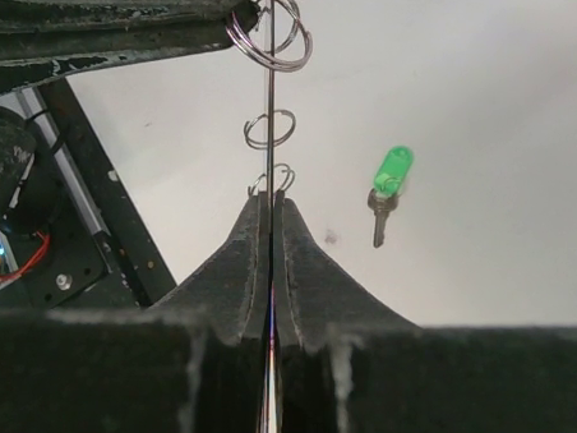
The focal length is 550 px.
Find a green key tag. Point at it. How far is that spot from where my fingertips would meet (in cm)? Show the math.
Where the fingertips would meet: at (270, 208), depth: about 14.9 cm
Green key tag: at (393, 170), depth: about 48.6 cm
Ahead = object depth - fingertip depth = 48.6 - 14.9 = 33.7 cm
Right of the fingertips: about 10.5 cm
Down from the fingertips: about 0.5 cm
Total distance = sqrt(ahead^2 + right^2 + down^2) = sqrt(33.7^2 + 10.5^2 + 0.5^2) = 35.3 cm
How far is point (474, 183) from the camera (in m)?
0.472
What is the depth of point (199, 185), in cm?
51.5
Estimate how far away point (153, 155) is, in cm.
53.9
